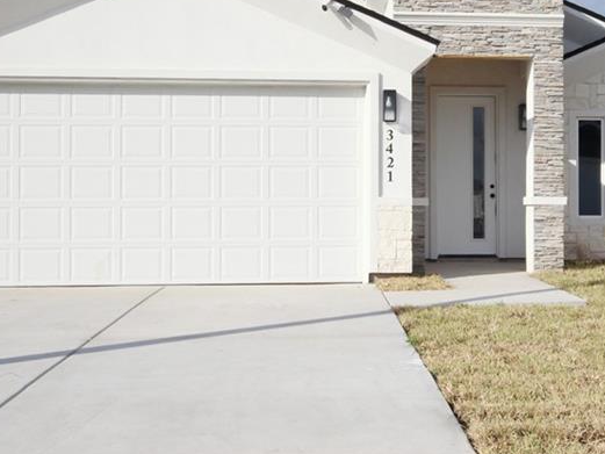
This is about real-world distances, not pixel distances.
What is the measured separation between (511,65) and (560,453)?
11.2 meters

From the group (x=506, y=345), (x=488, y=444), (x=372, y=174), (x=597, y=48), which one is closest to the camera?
(x=488, y=444)

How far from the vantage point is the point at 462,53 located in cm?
1324

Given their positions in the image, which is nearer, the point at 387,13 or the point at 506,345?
the point at 506,345

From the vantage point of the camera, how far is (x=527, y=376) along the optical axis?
6.51 m

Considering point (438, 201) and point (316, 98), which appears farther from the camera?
point (438, 201)

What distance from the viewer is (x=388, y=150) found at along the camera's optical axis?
12.1 metres

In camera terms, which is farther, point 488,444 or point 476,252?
point 476,252

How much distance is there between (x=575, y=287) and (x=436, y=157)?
449 centimetres

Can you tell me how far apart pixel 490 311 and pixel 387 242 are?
2872 mm

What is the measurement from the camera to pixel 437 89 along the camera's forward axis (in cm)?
1525

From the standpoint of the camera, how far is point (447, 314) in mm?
9441

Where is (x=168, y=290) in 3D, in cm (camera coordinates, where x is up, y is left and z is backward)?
(-80, 167, -1197)

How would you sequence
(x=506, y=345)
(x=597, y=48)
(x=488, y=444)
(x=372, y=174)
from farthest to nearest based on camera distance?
1. (x=597, y=48)
2. (x=372, y=174)
3. (x=506, y=345)
4. (x=488, y=444)

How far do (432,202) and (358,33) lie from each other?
4228 mm

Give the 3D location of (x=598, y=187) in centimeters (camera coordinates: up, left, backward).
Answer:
(66, -504, -1504)

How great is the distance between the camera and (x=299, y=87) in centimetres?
1233

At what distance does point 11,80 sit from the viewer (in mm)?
12326

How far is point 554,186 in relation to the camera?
43.9 feet

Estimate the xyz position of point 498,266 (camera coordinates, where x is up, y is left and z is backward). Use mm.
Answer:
(-635, -3119, -14292)

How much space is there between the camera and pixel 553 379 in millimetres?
6433

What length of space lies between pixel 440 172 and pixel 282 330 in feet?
23.4

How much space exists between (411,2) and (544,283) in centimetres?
458
